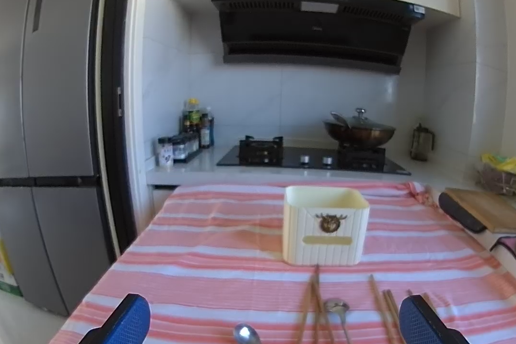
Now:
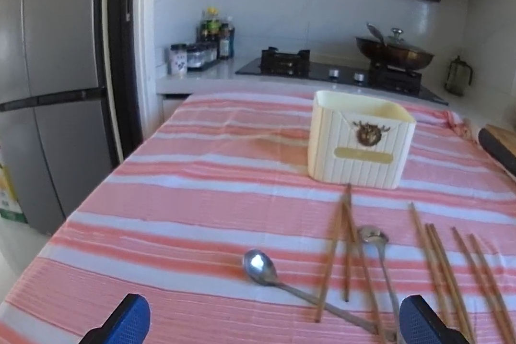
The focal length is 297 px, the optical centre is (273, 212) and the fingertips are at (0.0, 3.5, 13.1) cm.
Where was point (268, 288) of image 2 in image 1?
out of view
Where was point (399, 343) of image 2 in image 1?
out of view
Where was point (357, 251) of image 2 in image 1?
[323, 319]
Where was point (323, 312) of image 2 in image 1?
out of view
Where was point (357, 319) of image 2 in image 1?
out of view
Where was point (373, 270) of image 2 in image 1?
[337, 332]
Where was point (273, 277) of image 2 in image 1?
[257, 343]
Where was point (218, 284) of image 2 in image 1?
out of view
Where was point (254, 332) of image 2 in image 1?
out of view
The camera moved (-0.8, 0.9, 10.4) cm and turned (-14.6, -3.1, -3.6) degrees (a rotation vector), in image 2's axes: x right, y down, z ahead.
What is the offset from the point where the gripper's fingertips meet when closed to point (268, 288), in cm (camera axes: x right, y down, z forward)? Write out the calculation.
In image 1: out of view, so can't triangulate
Depth ≈ 30.0 cm
Right of the camera ≈ -0.5 cm
Down from the camera ≈ 7.9 cm
From the fingertips = (right, down, depth) - fingertips = (-0.5, 7.9, 30.0) - (0.0, 3.5, 13.1) = (-0.5, 4.4, 16.9) cm
Between the fingers? no
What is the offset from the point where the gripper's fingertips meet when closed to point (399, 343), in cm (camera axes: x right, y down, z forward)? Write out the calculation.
In image 1: out of view, so can't triangulate
Depth ≈ 24.5 cm
Right of the camera ≈ 12.0 cm
Down from the camera ≈ 12.5 cm
From the fingertips = (right, down, depth) - fingertips = (12.0, 12.5, 24.5) - (0.0, 3.5, 13.1) = (12.0, 9.0, 11.4) cm
Between the fingers? no
